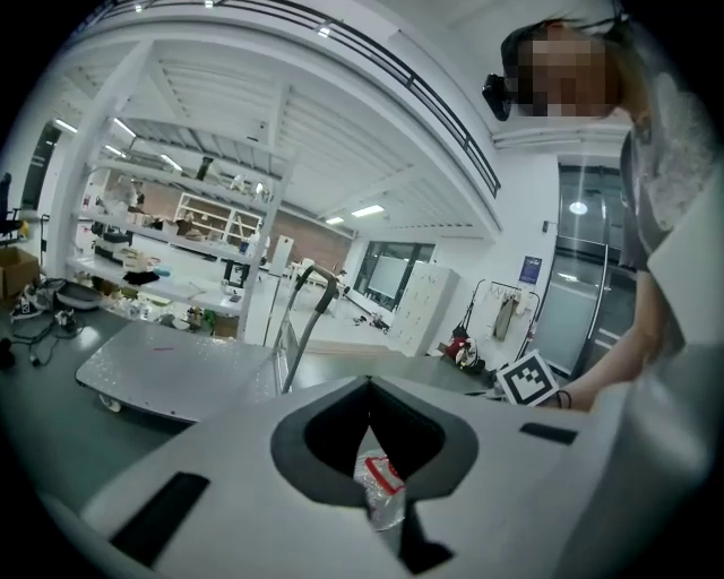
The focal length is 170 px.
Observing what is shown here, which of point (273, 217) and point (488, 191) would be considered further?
point (488, 191)

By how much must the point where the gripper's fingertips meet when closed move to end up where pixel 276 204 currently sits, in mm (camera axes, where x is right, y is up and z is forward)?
(-681, 711, 1018)

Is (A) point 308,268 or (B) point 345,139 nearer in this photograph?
(A) point 308,268

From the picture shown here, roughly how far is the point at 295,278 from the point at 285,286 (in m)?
0.469

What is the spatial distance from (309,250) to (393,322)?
3.968 m

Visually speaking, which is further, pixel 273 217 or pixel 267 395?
pixel 273 217

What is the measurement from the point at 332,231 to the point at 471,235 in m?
4.499

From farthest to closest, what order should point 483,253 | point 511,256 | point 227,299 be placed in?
point 483,253
point 511,256
point 227,299

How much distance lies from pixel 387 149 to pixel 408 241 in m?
2.915

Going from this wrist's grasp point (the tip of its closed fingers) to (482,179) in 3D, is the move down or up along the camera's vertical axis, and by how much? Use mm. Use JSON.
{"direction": "up", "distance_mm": 1660}

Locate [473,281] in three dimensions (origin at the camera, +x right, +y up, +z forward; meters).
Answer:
(2.051, 0.188, 2.943)

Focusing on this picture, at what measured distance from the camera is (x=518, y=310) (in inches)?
78.48

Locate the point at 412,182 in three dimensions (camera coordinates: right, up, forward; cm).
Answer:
(77.7, 180.7, 251.9)

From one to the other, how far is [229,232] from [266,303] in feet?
12.094

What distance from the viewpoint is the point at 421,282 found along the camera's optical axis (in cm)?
342.9

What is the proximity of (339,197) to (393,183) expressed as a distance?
207.1 cm

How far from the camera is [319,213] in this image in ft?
17.773

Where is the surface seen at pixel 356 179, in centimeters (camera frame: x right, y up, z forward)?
(-17.0, 218.3, 298.7)

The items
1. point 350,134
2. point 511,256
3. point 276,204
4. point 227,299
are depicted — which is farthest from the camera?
point 511,256

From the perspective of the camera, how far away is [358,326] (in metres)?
3.880

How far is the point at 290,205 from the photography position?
17.161ft

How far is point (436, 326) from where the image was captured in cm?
324.7

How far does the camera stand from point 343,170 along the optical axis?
2.775m

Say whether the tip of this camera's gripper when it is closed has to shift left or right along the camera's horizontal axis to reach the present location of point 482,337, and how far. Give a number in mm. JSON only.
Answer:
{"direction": "right", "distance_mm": 1913}

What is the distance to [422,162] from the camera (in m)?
1.641

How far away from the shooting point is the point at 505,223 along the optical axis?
2.590 m

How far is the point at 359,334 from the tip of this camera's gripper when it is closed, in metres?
3.432
